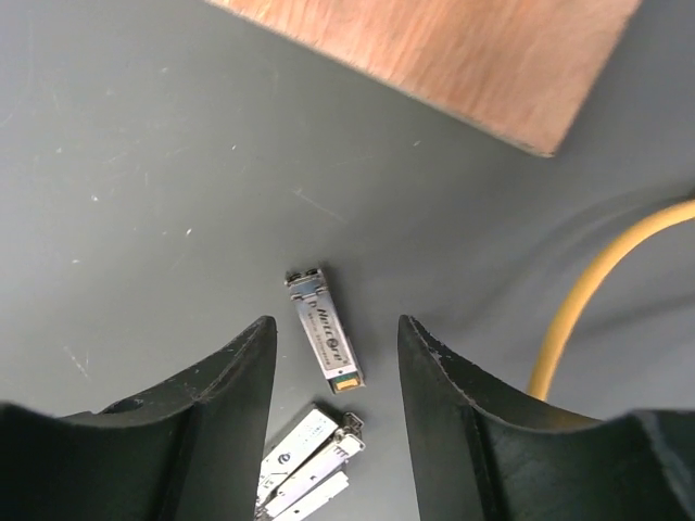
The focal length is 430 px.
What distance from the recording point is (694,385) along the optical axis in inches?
7.03

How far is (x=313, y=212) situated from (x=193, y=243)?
4.6cm

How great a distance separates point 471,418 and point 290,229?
0.10 metres

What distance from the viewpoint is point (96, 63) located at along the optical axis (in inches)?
5.31

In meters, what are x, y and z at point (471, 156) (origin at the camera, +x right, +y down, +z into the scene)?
(0.043, -0.037, 0.145)

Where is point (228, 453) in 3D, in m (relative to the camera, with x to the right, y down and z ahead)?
(-0.023, 0.037, 0.083)

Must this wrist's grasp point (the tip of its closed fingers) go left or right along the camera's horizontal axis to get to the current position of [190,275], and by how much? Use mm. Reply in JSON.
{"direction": "left", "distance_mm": 55}

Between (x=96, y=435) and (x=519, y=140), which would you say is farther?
(x=519, y=140)

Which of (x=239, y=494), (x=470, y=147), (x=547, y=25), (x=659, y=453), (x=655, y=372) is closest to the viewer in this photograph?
(x=659, y=453)

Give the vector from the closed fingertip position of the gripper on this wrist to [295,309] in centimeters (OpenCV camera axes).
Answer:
(-1.6, -0.2, 1.6)

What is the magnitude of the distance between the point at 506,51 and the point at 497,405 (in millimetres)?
105

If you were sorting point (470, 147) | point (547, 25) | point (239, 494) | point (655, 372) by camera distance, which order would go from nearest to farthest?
point (239, 494) < point (547, 25) < point (470, 147) < point (655, 372)

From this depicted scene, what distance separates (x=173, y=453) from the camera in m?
0.06

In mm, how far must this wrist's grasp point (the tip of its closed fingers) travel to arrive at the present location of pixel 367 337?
25

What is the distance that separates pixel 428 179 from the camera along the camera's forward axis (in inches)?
5.83

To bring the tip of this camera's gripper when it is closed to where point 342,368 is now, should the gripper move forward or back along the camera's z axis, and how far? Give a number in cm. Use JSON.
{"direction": "forward", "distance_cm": 1.9}

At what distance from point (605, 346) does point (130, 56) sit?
0.670 feet

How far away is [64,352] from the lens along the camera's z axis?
171 mm

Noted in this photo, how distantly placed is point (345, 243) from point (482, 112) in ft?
0.21

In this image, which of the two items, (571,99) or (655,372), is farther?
(655,372)

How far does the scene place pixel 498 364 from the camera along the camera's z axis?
0.570ft

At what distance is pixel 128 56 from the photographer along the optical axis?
13.4 cm

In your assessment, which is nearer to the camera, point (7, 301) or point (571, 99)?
point (571, 99)

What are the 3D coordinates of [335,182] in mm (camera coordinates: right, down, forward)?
(-4, -28, 148)

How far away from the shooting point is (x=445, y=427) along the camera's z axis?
7.9cm

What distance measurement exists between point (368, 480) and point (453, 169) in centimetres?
14.2

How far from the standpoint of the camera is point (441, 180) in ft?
0.49
